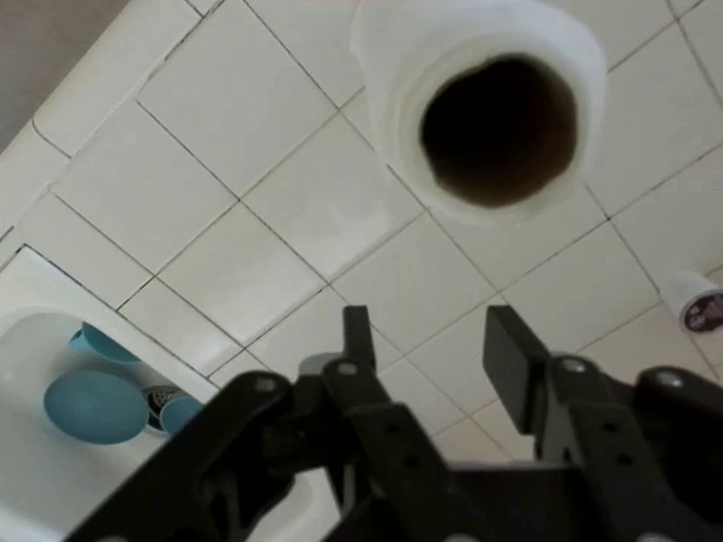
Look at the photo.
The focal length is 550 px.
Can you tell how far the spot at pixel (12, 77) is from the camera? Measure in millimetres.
~1273 millimetres

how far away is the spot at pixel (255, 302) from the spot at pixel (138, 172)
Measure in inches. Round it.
~6 inches

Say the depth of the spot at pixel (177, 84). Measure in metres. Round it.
~0.41 metres

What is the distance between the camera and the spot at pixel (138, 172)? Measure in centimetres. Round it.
~44 centimetres

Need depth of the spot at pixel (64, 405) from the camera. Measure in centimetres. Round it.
~77 centimetres

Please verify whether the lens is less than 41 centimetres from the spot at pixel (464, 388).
no

